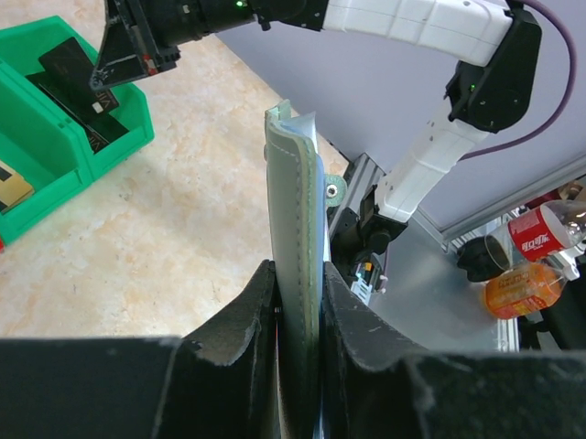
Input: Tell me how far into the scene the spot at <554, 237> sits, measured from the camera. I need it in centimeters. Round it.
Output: Approximately 80 centimeters.
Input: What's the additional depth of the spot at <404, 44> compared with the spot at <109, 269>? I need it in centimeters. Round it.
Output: Approximately 30 centimeters.
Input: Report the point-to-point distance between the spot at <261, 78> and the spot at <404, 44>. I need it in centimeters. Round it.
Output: Approximately 30 centimeters.
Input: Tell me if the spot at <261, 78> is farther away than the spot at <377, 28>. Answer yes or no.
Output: Yes.
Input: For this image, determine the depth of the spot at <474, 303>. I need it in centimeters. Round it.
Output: Approximately 93 centimeters.
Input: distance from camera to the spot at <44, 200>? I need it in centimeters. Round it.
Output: Approximately 42 centimeters.
